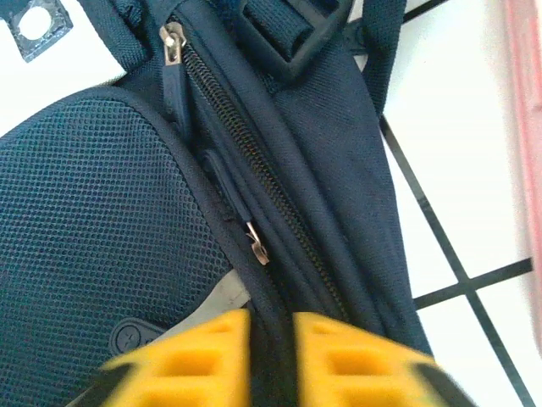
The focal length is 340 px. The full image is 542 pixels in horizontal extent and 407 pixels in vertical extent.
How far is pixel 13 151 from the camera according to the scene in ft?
0.36

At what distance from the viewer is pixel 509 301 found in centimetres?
10.4

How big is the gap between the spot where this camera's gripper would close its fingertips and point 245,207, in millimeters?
35

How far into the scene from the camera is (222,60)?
4.16 inches

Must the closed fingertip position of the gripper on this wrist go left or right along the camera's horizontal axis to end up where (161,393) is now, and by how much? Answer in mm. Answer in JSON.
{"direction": "left", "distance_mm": 21}

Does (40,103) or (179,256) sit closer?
(179,256)

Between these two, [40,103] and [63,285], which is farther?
[40,103]

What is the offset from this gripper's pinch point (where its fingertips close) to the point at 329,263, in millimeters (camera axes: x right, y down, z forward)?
(15, -19, -3)

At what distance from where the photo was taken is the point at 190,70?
10.8cm

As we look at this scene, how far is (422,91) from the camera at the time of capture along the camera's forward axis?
12.3 cm

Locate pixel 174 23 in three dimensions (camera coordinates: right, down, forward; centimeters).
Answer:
(-3.1, -5.9, 10.8)

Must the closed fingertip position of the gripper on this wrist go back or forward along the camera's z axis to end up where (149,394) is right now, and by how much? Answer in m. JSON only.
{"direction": "back", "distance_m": 0.036}

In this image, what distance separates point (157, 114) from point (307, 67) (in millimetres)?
50

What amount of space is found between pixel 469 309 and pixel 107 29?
0.15 metres

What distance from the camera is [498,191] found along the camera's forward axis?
0.359 ft

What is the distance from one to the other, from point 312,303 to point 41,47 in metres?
0.14

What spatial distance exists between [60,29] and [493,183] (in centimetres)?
16.5

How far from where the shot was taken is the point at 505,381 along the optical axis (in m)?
0.10

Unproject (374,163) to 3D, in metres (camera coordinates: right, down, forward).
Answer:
(0.030, -0.012, 0.097)

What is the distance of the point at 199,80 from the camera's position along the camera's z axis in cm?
10.7

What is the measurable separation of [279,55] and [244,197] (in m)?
0.04

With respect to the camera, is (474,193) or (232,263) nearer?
(232,263)

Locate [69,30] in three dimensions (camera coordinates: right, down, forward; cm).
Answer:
(-7.5, -6.5, 12.3)

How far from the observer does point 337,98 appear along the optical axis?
10.0 cm

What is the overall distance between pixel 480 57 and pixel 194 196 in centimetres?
11.1
